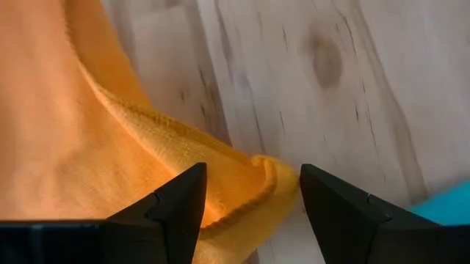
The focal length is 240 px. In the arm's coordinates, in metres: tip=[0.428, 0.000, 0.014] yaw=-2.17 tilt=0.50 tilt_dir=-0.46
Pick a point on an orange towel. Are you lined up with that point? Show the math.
Orange towel: at (93, 149)
Spot straight below the gripper: (258, 174)
Offset right in the image ~ -0.095 m
Offset up in the image ~ 0.014 m
Image right, in the arm's axes = (cos(yaw), sin(yaw)) = (cos(-2.17), sin(-2.17)) = (-0.564, -0.826)
Image up, in the arm's axes = (-sin(yaw), cos(yaw)) = (0.826, -0.564)
Move = offset right * image right + offset up * image up = -0.095 * (-0.564, -0.826) + 0.014 * (0.826, -0.564) = (0.065, 0.071) m
Target = tip + move = (0.428, 0.000) + (0.065, 0.071) = (0.493, 0.071) m
Distance to move = sqrt(0.065**2 + 0.071**2) = 0.096 m
Lined up (within 0.02 m)? 0.096 >= 0.02, so no
